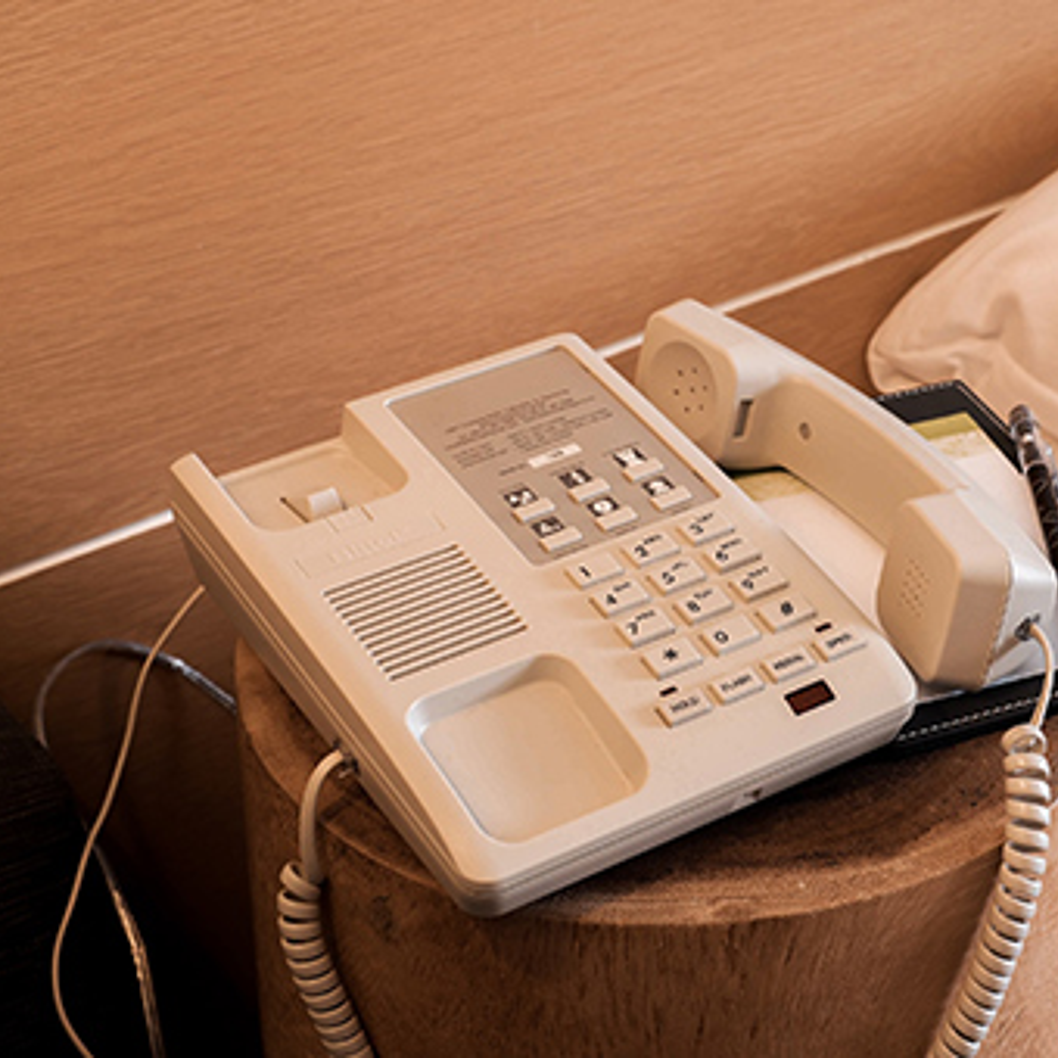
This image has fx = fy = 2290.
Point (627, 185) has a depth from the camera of 116.6 cm.
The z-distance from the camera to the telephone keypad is 83.2 cm.
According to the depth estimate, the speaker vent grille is 82.9 cm from the camera.
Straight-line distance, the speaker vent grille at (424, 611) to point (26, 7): 31.6 cm.
